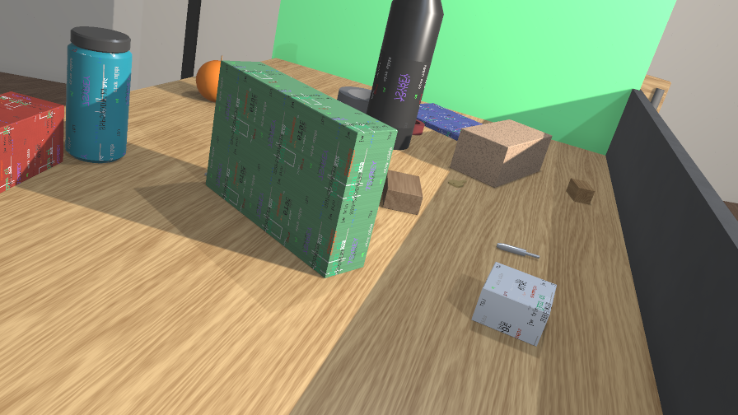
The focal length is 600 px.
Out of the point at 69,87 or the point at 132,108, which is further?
the point at 132,108

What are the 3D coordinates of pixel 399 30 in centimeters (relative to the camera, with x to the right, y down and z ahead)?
(4.9, -28.3, 96.2)

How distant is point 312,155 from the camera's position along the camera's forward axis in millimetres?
589

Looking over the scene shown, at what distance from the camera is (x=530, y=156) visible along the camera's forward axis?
104.5cm

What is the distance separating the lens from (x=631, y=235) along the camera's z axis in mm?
858

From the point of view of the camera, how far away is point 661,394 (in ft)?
1.78

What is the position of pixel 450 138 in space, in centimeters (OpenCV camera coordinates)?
(16.0, -13.6, 118.6)

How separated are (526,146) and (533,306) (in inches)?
19.54

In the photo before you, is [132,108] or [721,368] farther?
[132,108]

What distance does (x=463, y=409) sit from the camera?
471 millimetres

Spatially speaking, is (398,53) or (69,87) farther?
(398,53)

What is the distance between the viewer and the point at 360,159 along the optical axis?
0.56 metres

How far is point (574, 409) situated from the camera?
50.2 centimetres

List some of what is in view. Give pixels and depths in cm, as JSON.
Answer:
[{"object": "box", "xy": [298, 164], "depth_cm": 60.6}, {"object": "plug", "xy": [515, 250], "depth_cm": 75.5}, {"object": "block", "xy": [402, 193], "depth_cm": 78.9}, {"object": "jar", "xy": [97, 94], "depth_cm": 68.7}]

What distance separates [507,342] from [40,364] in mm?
392

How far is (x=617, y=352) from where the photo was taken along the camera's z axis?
0.60 m

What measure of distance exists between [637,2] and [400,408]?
110.0 cm

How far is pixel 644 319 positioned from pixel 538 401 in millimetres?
234
